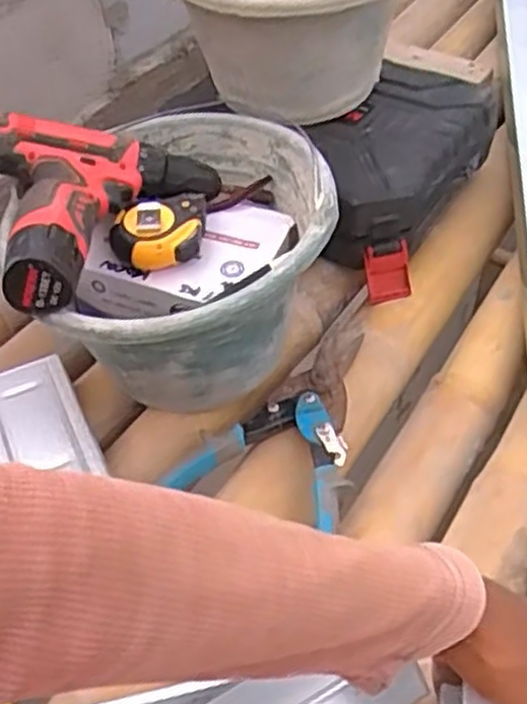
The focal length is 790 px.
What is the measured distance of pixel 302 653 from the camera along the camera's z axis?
1.148 feet

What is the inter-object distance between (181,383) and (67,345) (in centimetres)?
15.6

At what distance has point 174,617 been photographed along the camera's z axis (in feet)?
0.96

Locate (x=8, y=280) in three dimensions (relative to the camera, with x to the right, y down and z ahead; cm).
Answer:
(-16.4, -4.6, 49.8)

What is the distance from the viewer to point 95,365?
27.22 inches

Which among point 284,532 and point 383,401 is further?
point 383,401

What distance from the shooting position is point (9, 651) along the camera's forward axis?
258 mm

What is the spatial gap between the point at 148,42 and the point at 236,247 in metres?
0.68

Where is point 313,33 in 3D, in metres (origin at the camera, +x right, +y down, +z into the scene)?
(0.044, -0.279, 0.674)

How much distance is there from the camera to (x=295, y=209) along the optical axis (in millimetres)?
643

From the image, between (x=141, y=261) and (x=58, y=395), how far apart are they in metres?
0.14

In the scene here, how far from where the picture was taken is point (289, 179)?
0.65m

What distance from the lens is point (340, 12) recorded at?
64.0cm

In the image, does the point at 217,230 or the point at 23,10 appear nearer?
the point at 217,230

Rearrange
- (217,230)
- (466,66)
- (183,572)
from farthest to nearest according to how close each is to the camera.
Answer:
(466,66) > (217,230) > (183,572)

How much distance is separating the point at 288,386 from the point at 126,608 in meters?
0.38

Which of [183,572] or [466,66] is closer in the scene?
[183,572]

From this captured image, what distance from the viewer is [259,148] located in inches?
26.10

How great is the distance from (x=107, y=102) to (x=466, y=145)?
0.59 m

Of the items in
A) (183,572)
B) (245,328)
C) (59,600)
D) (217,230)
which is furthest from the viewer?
(217,230)

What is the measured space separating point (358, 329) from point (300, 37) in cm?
26.4

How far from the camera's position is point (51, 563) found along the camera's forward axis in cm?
26.4

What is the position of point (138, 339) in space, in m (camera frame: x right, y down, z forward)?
(-0.082, -0.008, 0.515)
